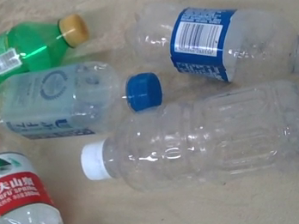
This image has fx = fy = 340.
Work out how far left or right the blue-labelled bottle at x=236, y=46 is from the claw. Use m. Roughly is fine.
right: 0.07
How far away from the viewer does the blue-labelled bottle at x=236, y=46 sit, in m? Roughly is fine. Leave out the unit.
0.24
